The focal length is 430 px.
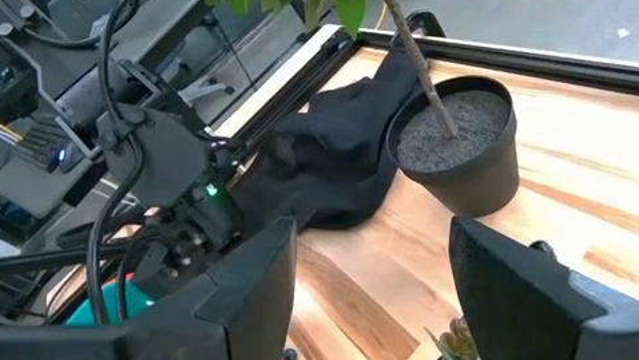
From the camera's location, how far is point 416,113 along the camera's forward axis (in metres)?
0.446

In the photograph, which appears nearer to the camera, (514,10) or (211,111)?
(514,10)

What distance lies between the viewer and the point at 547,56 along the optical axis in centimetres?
48.6

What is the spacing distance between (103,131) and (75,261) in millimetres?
386

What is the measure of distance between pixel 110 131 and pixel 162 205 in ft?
0.240

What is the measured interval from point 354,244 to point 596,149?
265 millimetres

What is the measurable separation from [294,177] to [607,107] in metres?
0.377

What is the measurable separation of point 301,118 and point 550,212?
1.133 ft

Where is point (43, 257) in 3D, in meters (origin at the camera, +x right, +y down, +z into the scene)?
(-0.394, 0.110, 0.637)

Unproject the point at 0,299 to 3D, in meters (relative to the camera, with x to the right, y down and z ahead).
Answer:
(-1.928, 0.717, 2.714)

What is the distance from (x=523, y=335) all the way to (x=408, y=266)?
0.376 m

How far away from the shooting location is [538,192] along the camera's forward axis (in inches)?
16.13

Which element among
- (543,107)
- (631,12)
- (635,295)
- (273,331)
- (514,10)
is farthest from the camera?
(514,10)

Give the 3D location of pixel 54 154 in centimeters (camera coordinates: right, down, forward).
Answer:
(-67.5, -6.6, 112.2)

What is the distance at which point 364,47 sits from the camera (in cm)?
77.7

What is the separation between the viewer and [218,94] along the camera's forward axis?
10.726 feet

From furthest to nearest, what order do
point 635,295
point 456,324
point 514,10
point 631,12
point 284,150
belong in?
point 514,10, point 631,12, point 284,150, point 635,295, point 456,324

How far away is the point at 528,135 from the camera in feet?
1.490

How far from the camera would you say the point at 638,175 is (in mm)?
364

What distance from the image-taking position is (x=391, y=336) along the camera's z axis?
0.403m

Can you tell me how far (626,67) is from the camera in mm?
419

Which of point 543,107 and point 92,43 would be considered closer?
point 92,43
